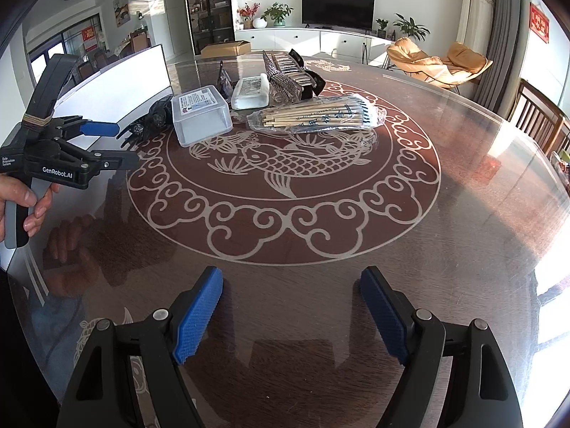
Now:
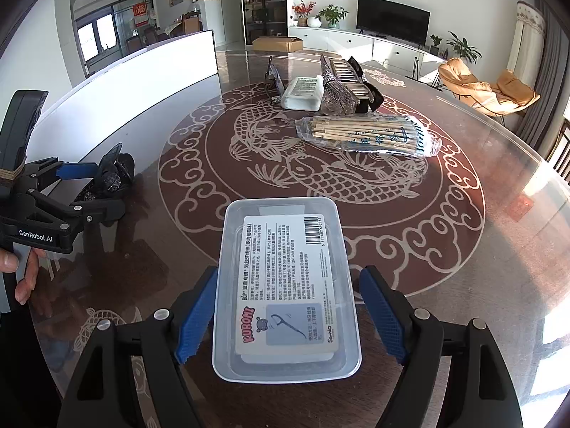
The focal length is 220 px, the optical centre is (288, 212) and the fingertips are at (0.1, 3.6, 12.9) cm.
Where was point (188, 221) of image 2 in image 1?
[161, 219]
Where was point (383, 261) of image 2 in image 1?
[344, 221]
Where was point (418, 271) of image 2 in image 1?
[380, 226]
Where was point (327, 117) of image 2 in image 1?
[276, 107]
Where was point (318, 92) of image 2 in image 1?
[265, 88]
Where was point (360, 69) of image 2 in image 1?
[301, 59]
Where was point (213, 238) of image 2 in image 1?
[185, 229]
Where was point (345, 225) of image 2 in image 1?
[303, 196]
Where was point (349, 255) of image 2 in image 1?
[310, 221]
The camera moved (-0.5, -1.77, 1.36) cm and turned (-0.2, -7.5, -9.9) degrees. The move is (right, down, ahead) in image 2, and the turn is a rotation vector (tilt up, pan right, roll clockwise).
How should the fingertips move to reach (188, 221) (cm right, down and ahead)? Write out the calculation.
Same point in image 1: (161, 219)
Lens distortion: too large to triangulate
Depth by eye ≈ 15.5 cm
Right of the camera ≈ -7.5 cm
Down from the camera ≈ 0.7 cm
From the fingertips = (right, down, depth) - fingertips = (-7.5, 0.7, 15.5) - (0.1, 3.6, 12.9) = (-7.6, -2.9, 2.6) cm
Between the fingers? no
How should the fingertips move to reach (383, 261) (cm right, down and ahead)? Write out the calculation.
Same point in image 1: (344, 221)
Lens distortion: too large to triangulate
Depth by eye ≈ 13.4 cm
Right of the camera ≈ 6.3 cm
Down from the camera ≈ 3.2 cm
From the fingertips = (right, down, depth) - fingertips = (6.3, 3.2, 13.4) - (0.1, 3.6, 12.9) = (6.2, -0.4, 0.5) cm
Between the fingers? no
